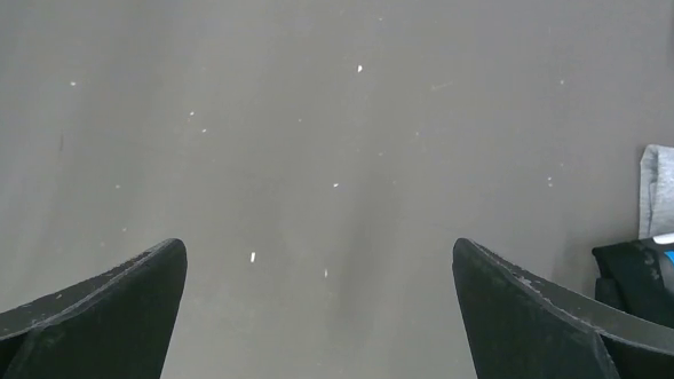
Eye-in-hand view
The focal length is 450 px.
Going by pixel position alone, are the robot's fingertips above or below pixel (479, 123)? below
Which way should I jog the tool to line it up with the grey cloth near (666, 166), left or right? right
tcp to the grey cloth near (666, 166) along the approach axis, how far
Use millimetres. 134
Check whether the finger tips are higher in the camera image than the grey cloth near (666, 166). no
